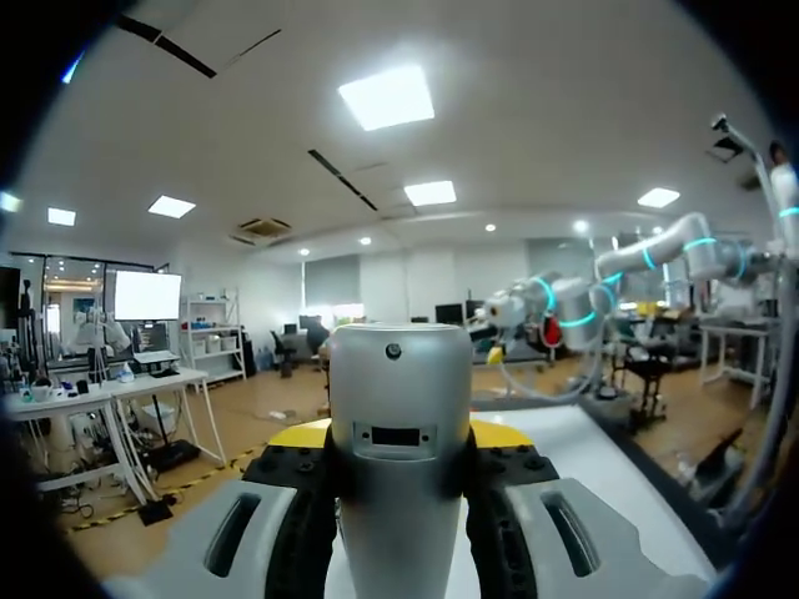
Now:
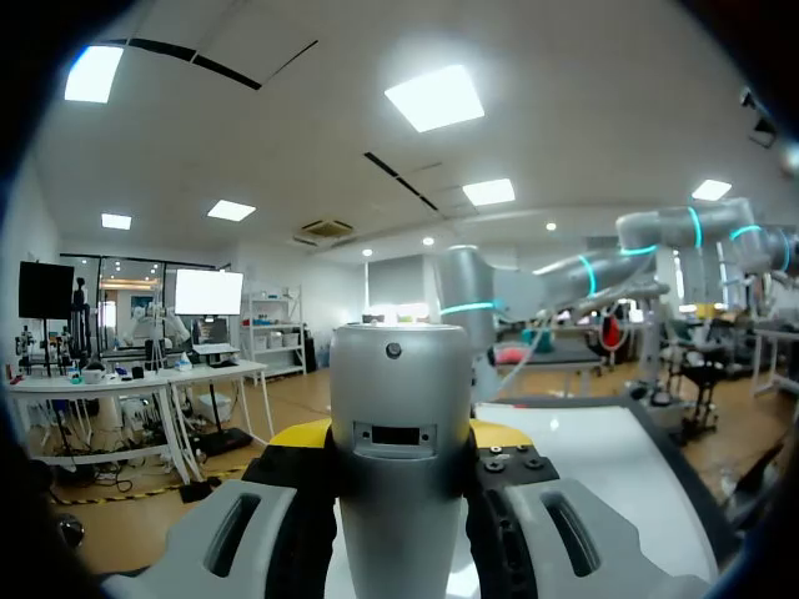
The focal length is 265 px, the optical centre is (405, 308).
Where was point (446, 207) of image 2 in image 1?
[385, 207]
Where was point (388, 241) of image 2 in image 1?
[326, 240]
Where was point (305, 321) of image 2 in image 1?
[242, 323]
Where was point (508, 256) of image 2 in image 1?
[445, 256]
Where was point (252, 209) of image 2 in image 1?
[192, 205]
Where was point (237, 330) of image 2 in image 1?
[176, 335]
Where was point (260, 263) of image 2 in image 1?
[198, 263]
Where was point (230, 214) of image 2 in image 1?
[170, 210]
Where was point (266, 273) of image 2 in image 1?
[204, 274]
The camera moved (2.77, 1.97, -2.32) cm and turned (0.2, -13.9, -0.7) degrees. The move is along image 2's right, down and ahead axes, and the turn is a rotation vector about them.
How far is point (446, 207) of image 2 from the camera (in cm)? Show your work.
Match in image 1: (385, 207)
Lens distortion: small
With the camera's turn undone = (385, 207) rotated by (-0.2, 13.9, 0.7) degrees = (451, 207)
Shift in x = 451 - 446 = 5 px, too small to triangulate
Depth by eye ≈ 368.7 cm
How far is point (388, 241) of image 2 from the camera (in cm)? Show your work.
Match in image 1: (326, 240)
Lens distortion: small
With the camera's turn undone = (326, 240) rotated by (-0.2, 13.9, 0.7) degrees = (393, 243)
Shift in x = 393 - 388 = 5 px, too small to triangulate
Depth by eye ≈ 486.3 cm
